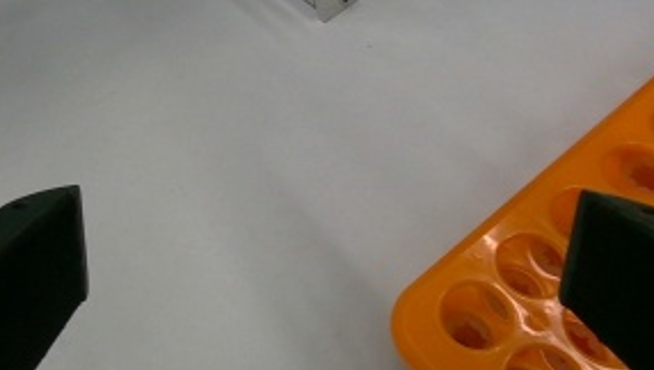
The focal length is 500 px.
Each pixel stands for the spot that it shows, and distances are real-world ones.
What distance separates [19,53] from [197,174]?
0.171 meters

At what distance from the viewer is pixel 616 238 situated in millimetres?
85

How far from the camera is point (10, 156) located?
258 millimetres

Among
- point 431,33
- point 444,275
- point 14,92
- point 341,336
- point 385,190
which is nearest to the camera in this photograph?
point 444,275

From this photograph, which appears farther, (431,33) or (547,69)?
(431,33)

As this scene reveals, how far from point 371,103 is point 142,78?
0.132m

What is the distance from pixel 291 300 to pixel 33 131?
18.2cm

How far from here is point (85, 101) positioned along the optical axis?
27.1 cm

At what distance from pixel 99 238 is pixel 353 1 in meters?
0.184

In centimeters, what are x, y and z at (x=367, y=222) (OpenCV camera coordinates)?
(1.6, 1.6, 21.3)

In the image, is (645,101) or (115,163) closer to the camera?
(645,101)

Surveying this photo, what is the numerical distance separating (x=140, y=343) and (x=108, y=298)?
27 mm

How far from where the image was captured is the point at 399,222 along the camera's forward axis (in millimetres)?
211

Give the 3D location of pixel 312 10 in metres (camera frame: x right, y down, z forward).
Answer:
(-0.009, -0.100, 0.280)

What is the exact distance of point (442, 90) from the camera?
241 millimetres

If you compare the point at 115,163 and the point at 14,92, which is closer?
the point at 115,163

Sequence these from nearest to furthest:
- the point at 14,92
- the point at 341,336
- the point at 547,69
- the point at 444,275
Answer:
the point at 444,275
the point at 341,336
the point at 547,69
the point at 14,92

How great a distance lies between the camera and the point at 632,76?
23.1cm

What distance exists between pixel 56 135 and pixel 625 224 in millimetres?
268

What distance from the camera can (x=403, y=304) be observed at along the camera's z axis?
0.148 metres

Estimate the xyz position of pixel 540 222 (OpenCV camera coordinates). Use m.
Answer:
(0.062, 0.011, 0.154)

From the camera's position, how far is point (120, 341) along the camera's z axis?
200mm

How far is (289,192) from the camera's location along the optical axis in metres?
0.225
